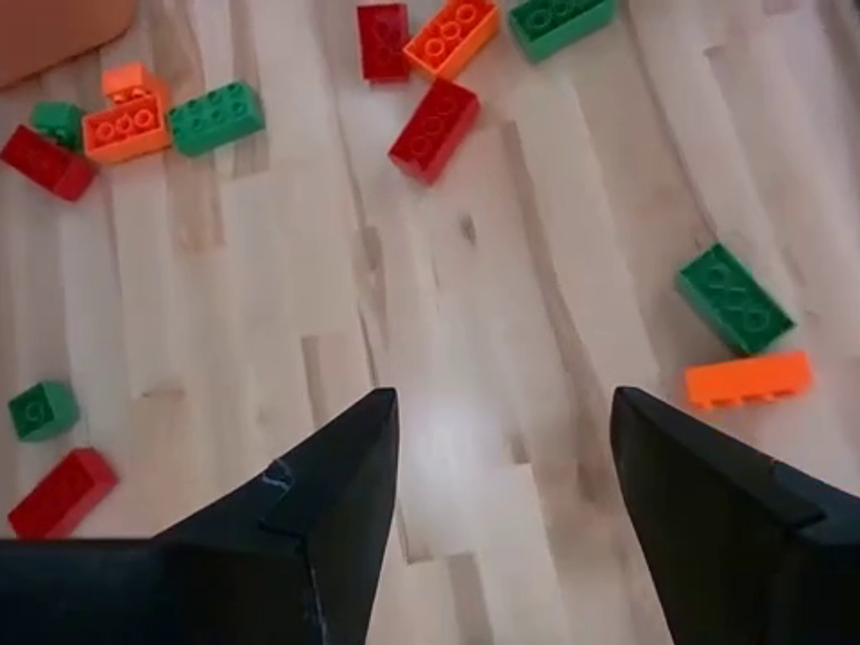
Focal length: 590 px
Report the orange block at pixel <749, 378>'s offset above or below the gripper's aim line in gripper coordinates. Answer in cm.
8.5 centimetres down

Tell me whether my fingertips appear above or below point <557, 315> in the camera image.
below

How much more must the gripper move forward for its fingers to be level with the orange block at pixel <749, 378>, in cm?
~18.5 centimetres

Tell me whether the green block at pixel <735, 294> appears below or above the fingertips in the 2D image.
above

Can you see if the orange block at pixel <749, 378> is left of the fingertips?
nope

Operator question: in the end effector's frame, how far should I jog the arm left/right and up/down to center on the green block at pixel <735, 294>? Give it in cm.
14.4 centimetres to the right, then 4.9 centimetres down

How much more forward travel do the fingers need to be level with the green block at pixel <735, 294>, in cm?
~22.0 centimetres

